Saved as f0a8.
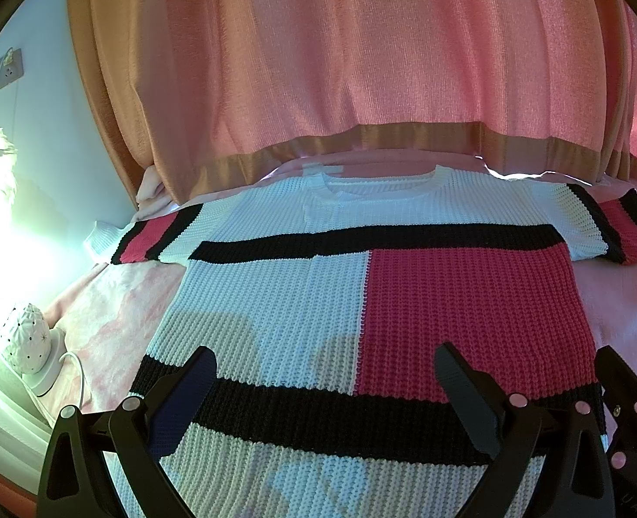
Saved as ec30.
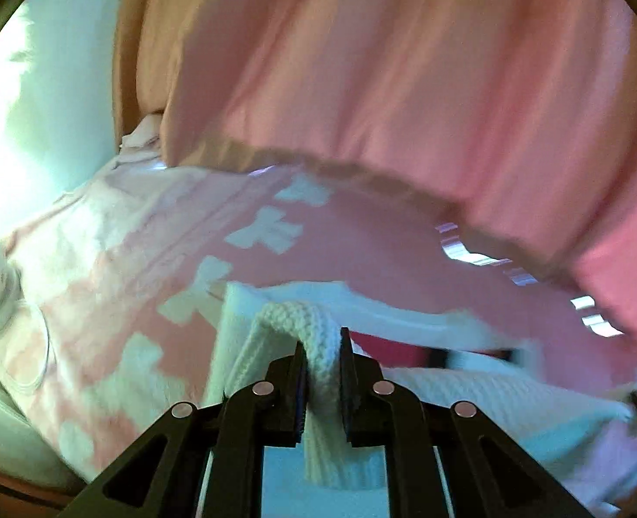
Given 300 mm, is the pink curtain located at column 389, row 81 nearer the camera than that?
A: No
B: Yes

A

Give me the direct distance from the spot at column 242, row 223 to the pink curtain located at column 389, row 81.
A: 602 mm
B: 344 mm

B

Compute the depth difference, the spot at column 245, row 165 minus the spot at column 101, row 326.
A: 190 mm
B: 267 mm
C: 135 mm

B

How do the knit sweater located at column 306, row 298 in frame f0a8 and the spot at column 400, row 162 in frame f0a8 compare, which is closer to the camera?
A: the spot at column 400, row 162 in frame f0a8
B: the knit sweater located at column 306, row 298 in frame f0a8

B

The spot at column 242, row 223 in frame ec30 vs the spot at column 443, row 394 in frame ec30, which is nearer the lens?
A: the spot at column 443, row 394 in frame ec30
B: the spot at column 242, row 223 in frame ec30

A

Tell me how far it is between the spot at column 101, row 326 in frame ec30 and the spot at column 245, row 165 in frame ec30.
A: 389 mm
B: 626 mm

A

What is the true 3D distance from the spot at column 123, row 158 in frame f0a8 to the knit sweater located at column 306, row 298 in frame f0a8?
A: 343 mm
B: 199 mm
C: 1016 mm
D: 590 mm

D

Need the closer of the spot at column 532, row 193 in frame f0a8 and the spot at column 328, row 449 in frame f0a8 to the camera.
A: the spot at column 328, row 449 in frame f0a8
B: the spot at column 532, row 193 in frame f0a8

A

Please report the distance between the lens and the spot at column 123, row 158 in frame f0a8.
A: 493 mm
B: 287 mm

A

